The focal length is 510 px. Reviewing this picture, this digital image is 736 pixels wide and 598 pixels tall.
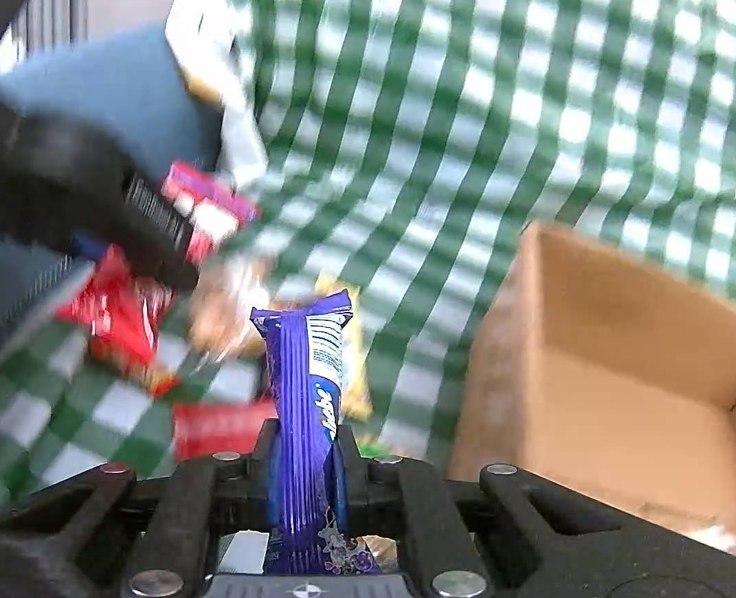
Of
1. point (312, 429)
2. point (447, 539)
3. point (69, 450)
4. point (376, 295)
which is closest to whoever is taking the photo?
point (447, 539)

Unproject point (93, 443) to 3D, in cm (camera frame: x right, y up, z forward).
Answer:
(-16.9, -9.0, 27.9)

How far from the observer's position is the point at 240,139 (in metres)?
0.49

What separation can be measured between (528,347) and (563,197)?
0.38 meters

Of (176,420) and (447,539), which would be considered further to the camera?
(176,420)

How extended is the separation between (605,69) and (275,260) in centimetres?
44.4

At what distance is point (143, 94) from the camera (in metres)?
0.41

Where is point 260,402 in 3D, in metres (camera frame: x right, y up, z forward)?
(-0.069, -0.068, 0.327)

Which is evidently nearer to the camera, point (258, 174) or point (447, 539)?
point (447, 539)

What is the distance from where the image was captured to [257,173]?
492 mm

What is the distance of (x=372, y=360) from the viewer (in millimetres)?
404

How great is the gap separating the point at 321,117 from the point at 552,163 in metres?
0.28

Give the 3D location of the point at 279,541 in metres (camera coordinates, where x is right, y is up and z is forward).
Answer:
(-0.018, -0.053, 0.102)

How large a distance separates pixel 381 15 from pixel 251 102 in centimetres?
17.6

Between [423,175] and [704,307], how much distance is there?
0.35 metres

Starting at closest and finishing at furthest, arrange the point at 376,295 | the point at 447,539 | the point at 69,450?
the point at 447,539 < the point at 69,450 < the point at 376,295

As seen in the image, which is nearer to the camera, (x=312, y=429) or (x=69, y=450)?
(x=312, y=429)

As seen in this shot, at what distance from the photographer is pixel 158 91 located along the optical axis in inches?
16.93

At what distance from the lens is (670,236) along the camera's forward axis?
559 mm

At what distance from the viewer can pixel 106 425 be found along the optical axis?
0.29 meters

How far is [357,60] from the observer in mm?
544

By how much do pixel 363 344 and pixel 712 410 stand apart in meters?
0.34

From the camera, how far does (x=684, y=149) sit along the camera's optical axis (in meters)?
0.52
